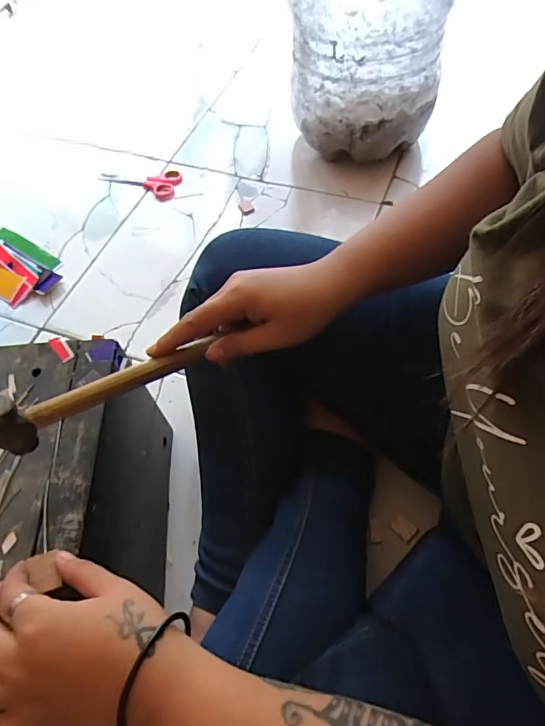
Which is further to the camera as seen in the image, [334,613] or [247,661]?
[334,613]

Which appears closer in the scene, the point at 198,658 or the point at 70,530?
the point at 198,658

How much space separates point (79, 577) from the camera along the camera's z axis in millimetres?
290

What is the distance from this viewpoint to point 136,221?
777 mm

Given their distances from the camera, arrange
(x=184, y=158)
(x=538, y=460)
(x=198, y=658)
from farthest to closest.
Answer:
(x=184, y=158), (x=198, y=658), (x=538, y=460)

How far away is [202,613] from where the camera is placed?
16.91 inches

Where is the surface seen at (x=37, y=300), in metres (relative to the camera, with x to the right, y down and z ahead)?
(-0.354, -0.095, 0.700)

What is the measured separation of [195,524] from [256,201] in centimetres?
53.6

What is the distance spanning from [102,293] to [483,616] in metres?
0.629

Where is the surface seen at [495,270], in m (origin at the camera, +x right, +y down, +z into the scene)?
(0.107, -0.044, 0.222)

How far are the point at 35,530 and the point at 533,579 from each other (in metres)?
0.302

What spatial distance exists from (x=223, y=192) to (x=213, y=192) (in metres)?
0.017

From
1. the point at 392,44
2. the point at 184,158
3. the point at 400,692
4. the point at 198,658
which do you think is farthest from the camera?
the point at 184,158

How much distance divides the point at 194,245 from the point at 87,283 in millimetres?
176

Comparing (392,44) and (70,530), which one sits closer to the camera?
(70,530)

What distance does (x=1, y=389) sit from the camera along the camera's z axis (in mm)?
385

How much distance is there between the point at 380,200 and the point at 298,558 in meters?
0.609

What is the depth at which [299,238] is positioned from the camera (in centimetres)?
46.4

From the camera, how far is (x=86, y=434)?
0.357 metres

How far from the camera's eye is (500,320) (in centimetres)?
21.4

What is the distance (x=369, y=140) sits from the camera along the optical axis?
74.8cm

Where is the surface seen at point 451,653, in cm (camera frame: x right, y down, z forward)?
(11.4, 18.5, 29.6)

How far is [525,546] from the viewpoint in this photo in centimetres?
19.7
